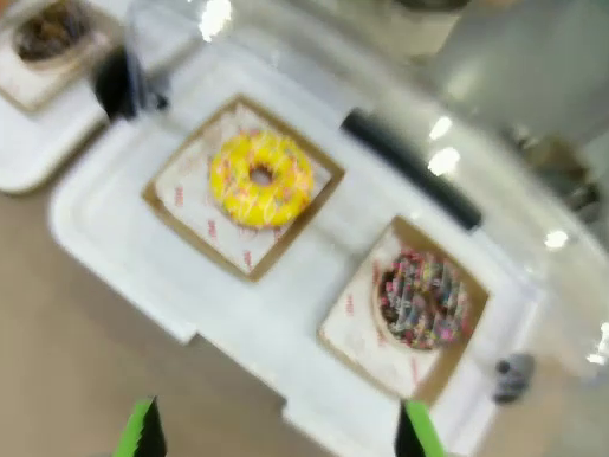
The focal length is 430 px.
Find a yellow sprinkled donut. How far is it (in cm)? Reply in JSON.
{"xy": [257, 205], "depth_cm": 36.7}
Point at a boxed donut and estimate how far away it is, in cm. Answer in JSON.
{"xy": [405, 341], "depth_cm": 36.7}
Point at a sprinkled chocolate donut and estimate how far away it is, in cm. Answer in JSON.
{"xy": [420, 296], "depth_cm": 36.8}
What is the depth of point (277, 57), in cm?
21.9
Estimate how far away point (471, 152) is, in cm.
23.1
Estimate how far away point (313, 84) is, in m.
0.21
